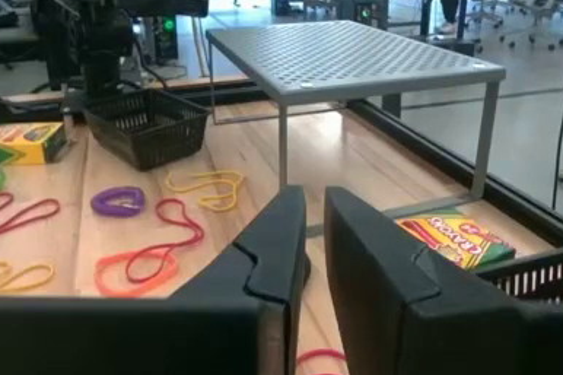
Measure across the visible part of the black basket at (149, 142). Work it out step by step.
Real size ≈ 14.6 cm
Edge pixels: (97, 139), (206, 117)
Size in pixels = √((206 - 97)² + (139 - 117)²) = 111 px
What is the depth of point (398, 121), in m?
0.639
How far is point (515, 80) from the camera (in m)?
3.694
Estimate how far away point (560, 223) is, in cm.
40.6
